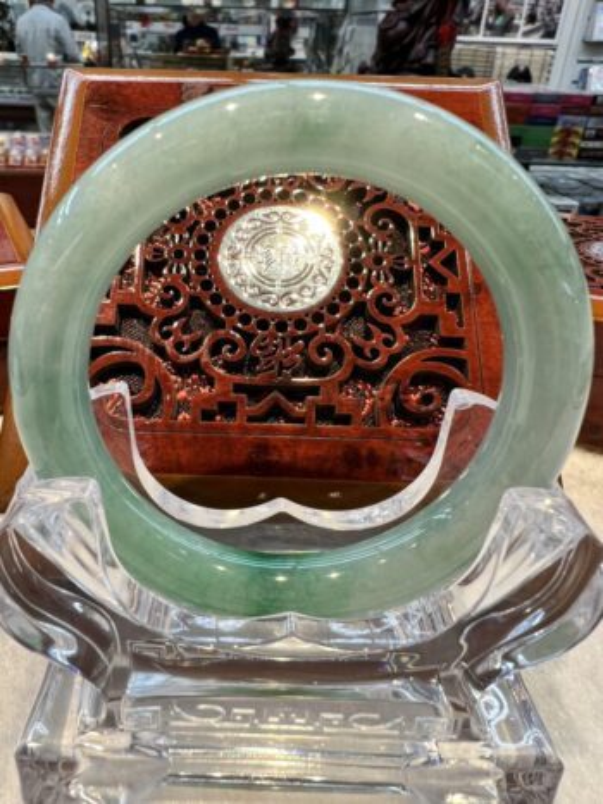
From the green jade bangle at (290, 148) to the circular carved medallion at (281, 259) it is 6 cm.
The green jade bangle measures 7 cm across.
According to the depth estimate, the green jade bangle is 15 cm from the camera.
